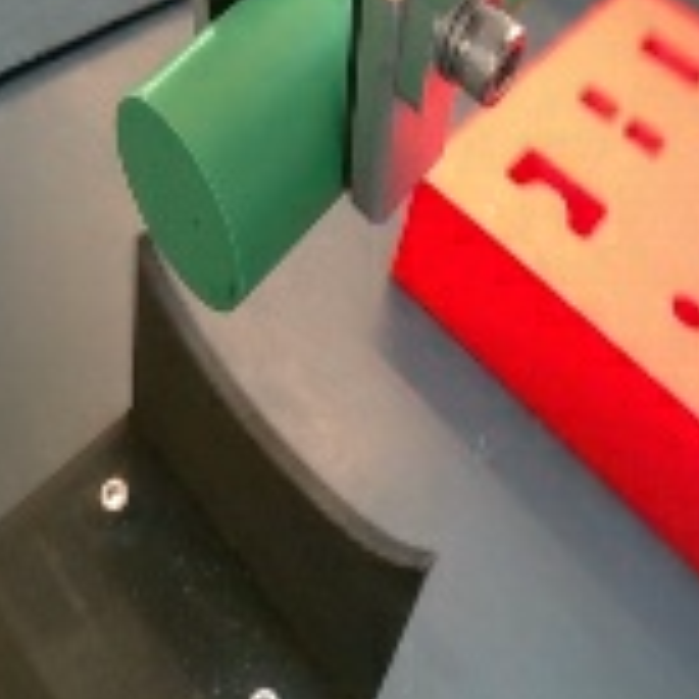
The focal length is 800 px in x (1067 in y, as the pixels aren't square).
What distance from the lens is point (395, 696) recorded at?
278mm

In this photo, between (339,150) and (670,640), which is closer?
(339,150)

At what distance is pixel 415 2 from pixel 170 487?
0.669 feet

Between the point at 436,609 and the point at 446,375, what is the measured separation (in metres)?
0.09

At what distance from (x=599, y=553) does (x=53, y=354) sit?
22.4 centimetres

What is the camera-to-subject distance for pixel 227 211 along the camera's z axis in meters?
0.13

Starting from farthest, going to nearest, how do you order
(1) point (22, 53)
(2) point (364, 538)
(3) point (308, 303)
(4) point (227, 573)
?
(1) point (22, 53) → (3) point (308, 303) → (4) point (227, 573) → (2) point (364, 538)

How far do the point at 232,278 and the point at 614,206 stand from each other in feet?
0.87

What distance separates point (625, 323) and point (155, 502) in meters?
0.19

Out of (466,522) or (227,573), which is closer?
(227,573)

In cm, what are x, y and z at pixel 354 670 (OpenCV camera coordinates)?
(0.1, 7.5, 26.0)

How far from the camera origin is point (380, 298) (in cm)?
37.1

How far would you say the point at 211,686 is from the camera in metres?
0.26

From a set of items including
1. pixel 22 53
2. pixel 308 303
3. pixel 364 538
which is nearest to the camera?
pixel 364 538

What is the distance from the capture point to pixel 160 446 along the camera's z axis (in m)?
0.30

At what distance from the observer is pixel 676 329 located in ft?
1.07

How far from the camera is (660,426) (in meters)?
0.32

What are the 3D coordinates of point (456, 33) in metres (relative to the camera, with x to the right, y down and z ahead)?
(0.016, -0.035, 0.115)

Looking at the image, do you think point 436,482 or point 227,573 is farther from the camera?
point 436,482

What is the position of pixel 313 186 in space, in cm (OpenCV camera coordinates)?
(-0.7, -2.2, 14.3)

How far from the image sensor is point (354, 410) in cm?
33.5

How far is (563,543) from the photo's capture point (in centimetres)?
32.5

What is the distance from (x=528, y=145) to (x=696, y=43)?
6.05 inches
